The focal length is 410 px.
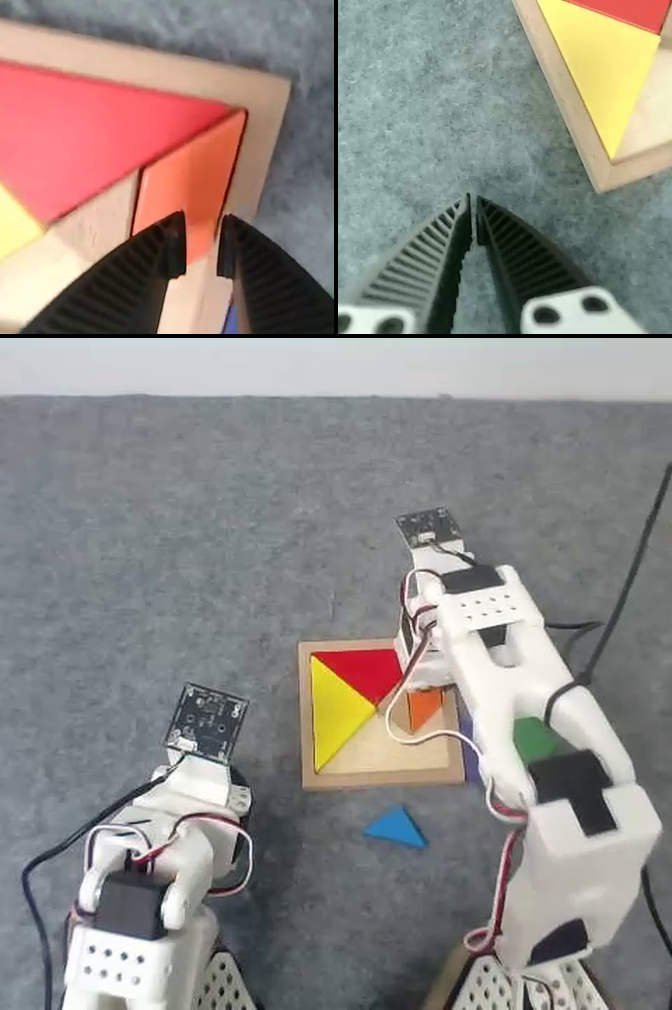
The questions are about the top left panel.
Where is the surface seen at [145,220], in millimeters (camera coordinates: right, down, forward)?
(-6, 17, 131)

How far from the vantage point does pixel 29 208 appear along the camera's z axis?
0.135 metres

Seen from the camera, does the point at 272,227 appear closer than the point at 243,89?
No

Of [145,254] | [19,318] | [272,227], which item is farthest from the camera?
[19,318]

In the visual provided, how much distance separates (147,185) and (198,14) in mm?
51

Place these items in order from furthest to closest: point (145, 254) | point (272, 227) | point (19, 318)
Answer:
point (19, 318) > point (272, 227) > point (145, 254)

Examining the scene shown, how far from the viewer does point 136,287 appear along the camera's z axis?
96 millimetres

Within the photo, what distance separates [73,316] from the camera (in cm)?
8.8

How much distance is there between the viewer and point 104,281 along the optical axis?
98 millimetres

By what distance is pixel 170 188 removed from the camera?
0.126 m

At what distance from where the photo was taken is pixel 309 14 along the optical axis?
0.109 meters

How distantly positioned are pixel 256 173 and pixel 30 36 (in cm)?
7.3

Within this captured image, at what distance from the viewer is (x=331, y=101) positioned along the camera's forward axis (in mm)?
118

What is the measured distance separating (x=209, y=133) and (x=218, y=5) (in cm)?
3.5

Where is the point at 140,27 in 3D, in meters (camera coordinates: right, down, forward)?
(-0.007, -0.039, 0.116)

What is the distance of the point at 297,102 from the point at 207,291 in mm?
69

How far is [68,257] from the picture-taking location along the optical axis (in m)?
0.146

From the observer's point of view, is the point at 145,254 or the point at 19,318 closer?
the point at 145,254

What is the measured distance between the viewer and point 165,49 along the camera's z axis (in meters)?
0.117

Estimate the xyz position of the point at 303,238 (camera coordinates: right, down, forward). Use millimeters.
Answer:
(46, 25, 138)

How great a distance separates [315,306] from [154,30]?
0.082 m

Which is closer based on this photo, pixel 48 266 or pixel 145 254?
pixel 145 254
